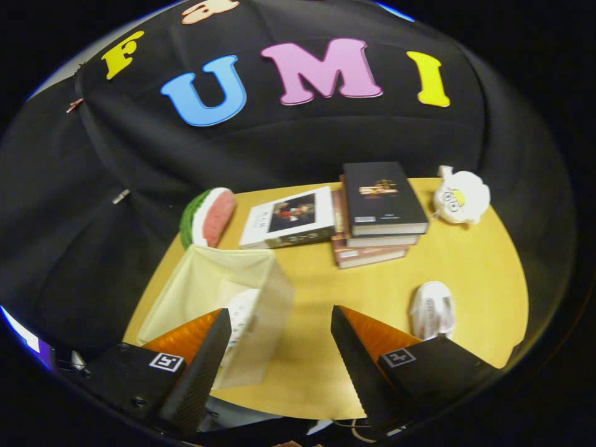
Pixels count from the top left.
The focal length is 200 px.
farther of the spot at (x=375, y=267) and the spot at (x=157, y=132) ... The spot at (x=157, y=132).
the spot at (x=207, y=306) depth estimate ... 41.0 cm.
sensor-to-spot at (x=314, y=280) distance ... 45.5 cm.
